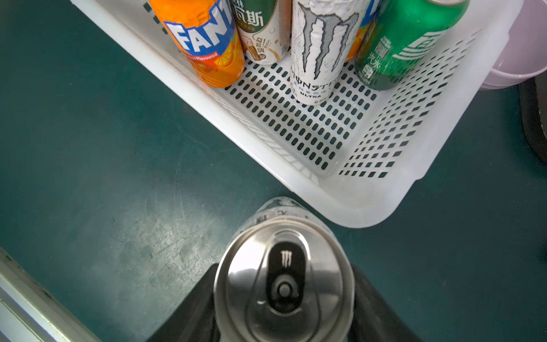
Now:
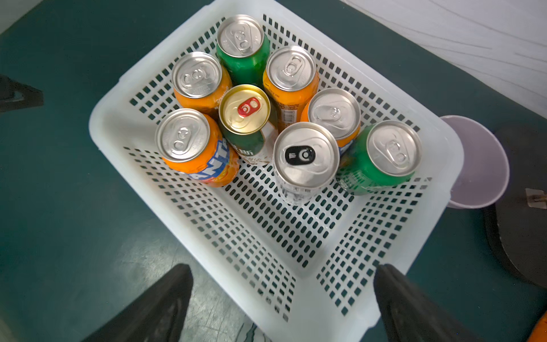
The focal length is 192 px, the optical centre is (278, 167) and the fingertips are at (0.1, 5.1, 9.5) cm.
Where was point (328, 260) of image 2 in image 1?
[352, 155]
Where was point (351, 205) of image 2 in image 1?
[374, 103]
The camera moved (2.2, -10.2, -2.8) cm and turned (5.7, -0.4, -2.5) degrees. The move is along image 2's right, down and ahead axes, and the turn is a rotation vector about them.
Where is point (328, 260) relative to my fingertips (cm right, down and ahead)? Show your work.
In image 1: (352, 155)
Lens distortion: small, but non-square pixels can throw off triangulation
Depth ≈ 26.0 cm
Right of the camera ≈ 6.8 cm
Down from the camera ≈ 11.7 cm
From the fingertips = (right, down, depth) - fingertips = (6.8, 11.7, 26.0) - (0.1, 5.1, 9.5) = (6.7, 6.6, 16.5) cm
Between the fingers? no
